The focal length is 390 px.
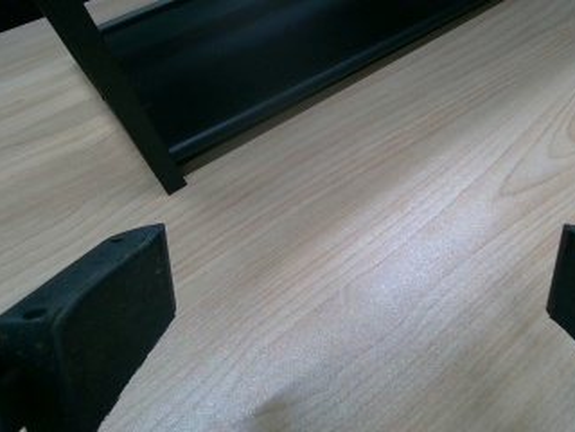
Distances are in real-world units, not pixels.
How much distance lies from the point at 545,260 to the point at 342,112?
0.125 m

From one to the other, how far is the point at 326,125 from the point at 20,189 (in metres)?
0.169

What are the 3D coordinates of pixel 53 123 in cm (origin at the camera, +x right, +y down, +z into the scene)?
(-15.2, -6.1, 26.7)

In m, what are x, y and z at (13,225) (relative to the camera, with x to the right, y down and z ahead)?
(-0.135, 0.005, 0.203)

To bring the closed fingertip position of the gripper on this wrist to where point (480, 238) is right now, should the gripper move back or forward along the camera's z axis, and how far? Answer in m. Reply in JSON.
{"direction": "forward", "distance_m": 0.029}

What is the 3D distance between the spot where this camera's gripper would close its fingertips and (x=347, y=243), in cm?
4.1

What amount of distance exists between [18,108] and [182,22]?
0.441 ft

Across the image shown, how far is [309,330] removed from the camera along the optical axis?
133mm

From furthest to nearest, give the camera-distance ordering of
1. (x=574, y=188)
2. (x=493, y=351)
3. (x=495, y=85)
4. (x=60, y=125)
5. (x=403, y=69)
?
1. (x=60, y=125)
2. (x=403, y=69)
3. (x=495, y=85)
4. (x=574, y=188)
5. (x=493, y=351)

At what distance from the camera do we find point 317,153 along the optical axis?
0.193 metres

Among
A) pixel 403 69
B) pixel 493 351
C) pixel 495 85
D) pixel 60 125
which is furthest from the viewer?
pixel 60 125

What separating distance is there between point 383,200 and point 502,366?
7.7cm

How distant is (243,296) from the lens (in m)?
0.148

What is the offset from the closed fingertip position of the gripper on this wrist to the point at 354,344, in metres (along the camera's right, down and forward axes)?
(0.003, 0.034, 0.014)

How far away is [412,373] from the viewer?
0.380 ft

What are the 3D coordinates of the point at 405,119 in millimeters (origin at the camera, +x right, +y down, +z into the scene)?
(61, -50, 197)

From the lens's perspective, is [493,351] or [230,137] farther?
[230,137]

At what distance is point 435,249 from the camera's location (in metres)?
0.143

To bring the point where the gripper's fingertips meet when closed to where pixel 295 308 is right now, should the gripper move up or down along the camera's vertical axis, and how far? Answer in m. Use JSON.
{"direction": "down", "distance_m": 0.025}

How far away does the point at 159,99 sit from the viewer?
0.238 metres

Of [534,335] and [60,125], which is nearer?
[534,335]

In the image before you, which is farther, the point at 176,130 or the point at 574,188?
the point at 176,130

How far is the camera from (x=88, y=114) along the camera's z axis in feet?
0.875

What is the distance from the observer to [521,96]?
191mm

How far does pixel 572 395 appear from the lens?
0.102 m

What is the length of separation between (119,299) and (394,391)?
82 mm

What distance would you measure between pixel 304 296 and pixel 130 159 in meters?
0.136
